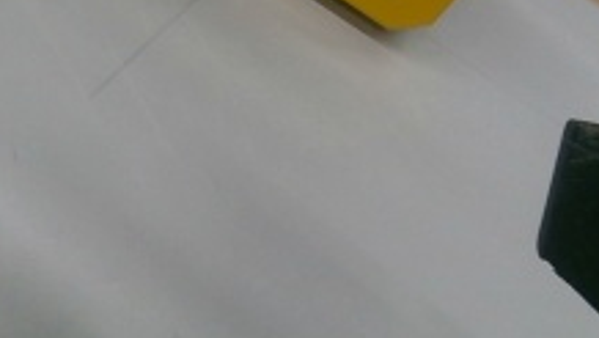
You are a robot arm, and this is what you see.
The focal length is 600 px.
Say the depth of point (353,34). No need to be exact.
24 cm
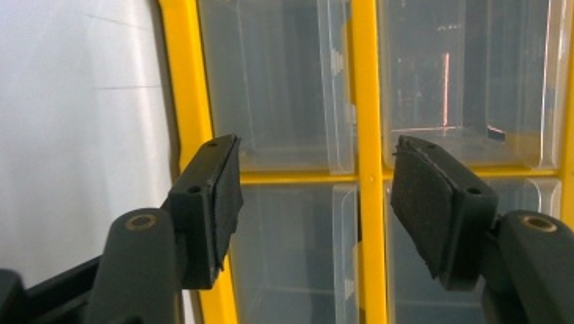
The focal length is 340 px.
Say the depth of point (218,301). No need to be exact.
21 cm
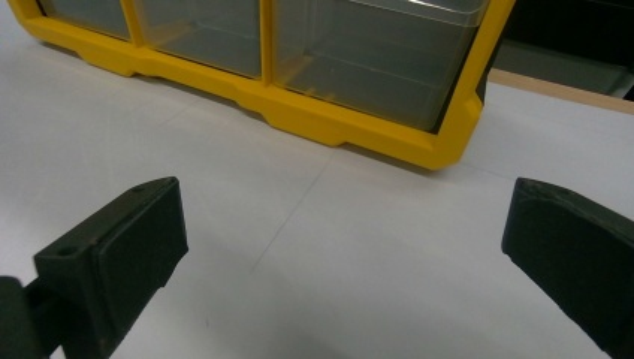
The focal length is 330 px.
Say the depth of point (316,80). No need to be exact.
21 cm
